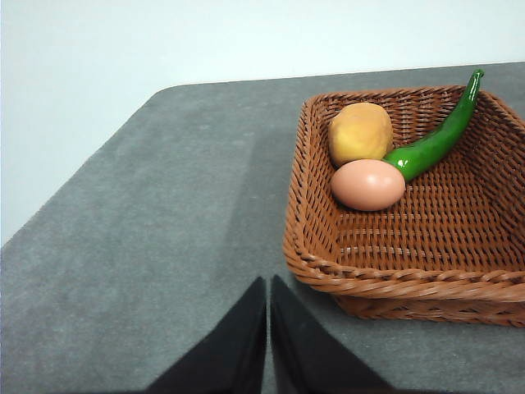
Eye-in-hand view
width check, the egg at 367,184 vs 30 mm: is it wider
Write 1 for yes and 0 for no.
1
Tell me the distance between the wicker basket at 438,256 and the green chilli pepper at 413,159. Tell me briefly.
approx 99 mm
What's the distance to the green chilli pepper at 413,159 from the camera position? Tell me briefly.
It's 335 mm away.
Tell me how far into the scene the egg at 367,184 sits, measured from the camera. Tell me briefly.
About 298 mm from the camera.
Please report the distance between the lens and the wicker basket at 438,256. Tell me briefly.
The wicker basket at 438,256 sits about 273 mm away.
